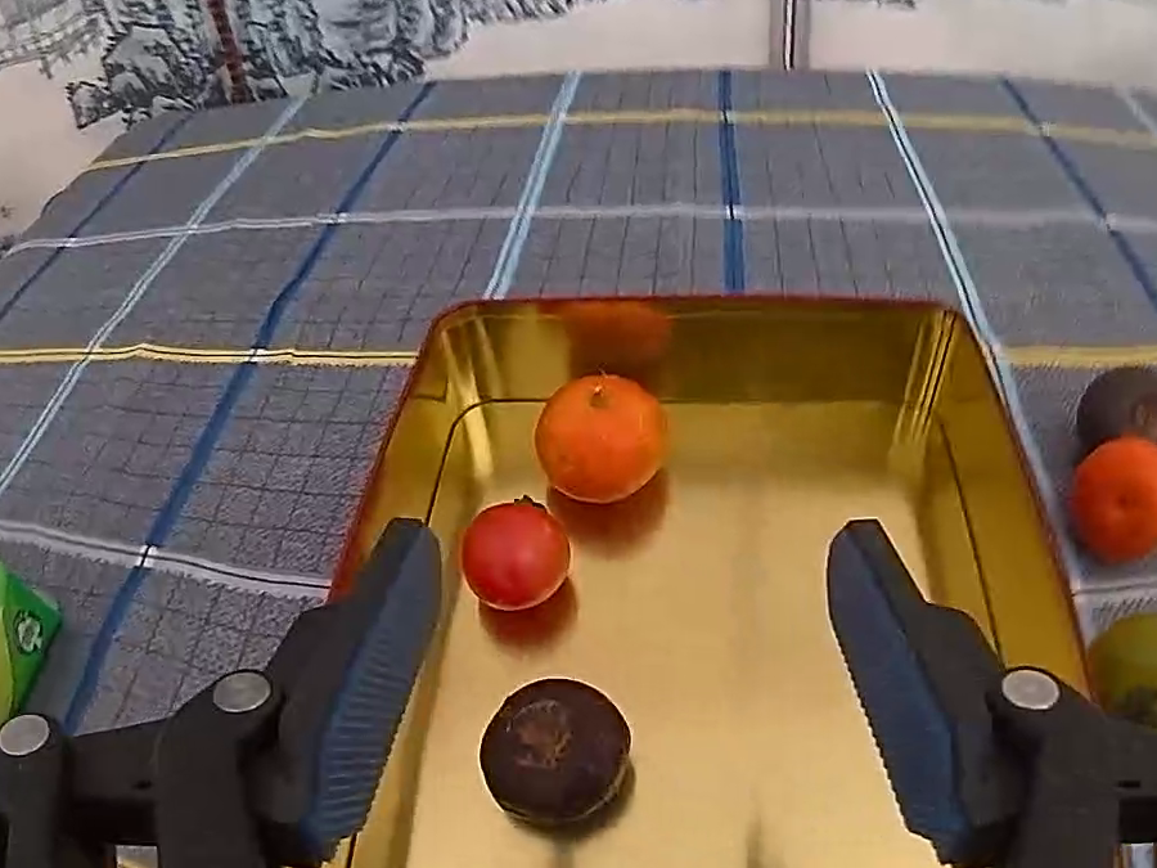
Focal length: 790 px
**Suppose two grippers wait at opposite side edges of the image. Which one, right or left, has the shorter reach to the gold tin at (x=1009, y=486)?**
right

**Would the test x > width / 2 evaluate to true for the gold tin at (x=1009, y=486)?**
yes

